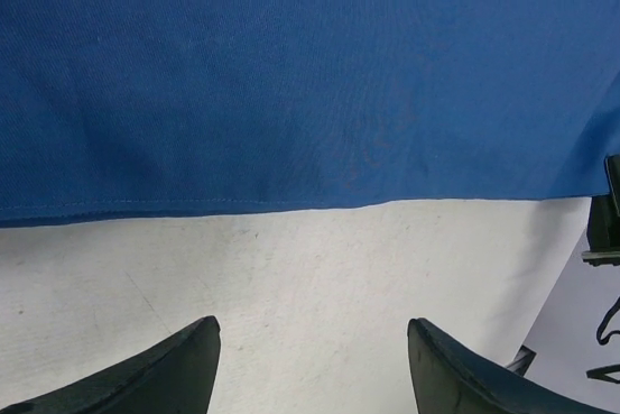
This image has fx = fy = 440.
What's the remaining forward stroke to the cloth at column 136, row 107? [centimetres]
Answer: 4.0
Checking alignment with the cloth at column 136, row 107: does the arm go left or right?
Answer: left
